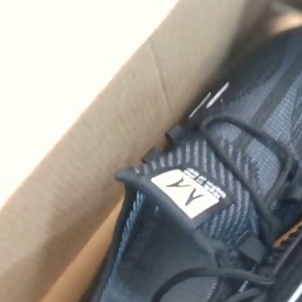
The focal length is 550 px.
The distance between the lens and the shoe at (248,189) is 0.28 m.
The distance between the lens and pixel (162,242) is 0.27 m.
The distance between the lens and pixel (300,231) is 0.29 m.
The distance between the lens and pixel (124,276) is 0.28 m.
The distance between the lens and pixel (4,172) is 0.26 m.
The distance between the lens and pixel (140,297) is 0.27 m.
